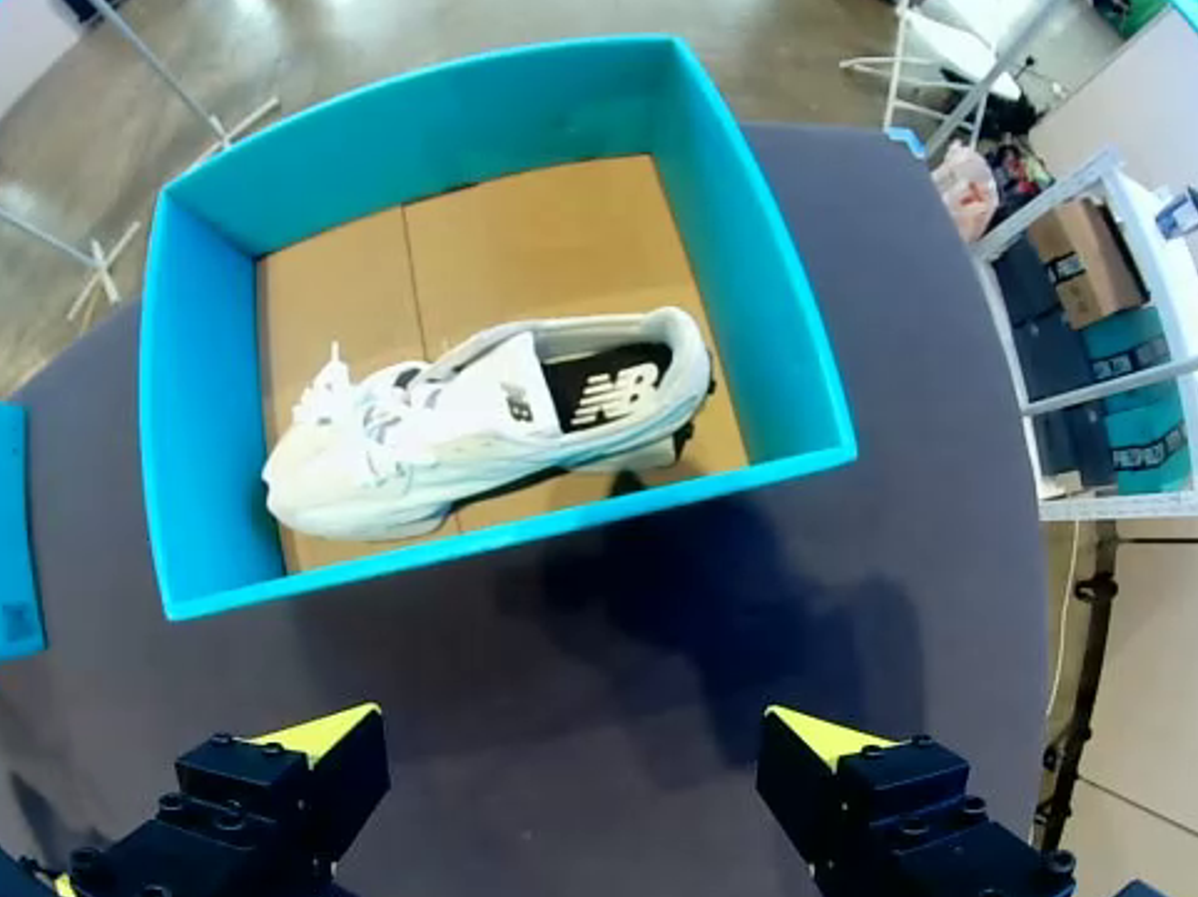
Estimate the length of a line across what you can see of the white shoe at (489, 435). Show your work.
Physical size ~ 8.8 cm
Opposite edges: (476, 334), (497, 495)
Size in pixels = sqrt((497 - 476)**2 + (495 - 334)**2) = 162 px
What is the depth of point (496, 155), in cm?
33.0
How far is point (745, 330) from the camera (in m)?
0.30
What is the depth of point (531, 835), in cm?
36.2
